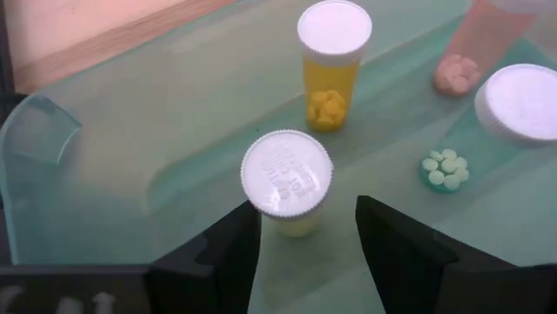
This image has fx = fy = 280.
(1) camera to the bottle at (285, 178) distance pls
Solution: 0.088 meters or so.
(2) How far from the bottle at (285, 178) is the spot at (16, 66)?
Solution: approx 0.245 meters
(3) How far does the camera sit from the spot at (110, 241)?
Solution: It's roughly 0.147 meters from the lens.
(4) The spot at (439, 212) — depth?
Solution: I'd estimate 0.137 meters.
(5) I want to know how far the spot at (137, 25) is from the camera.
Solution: The camera is 0.210 meters from the spot at (137, 25).
